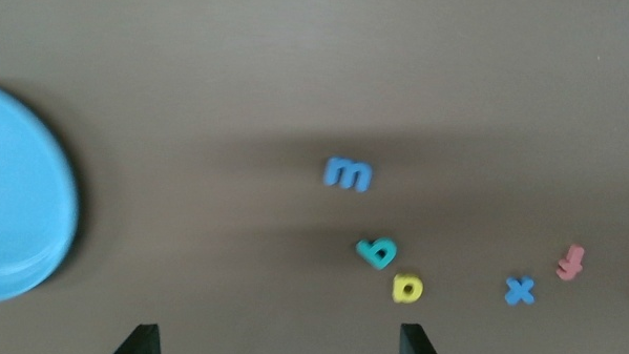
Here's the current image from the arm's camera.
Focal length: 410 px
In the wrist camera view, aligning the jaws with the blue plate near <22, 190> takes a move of 23.7 cm to the left and 3.6 cm up.
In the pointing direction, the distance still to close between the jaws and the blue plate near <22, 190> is 18.9 cm.
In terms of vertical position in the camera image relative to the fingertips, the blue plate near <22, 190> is further up.
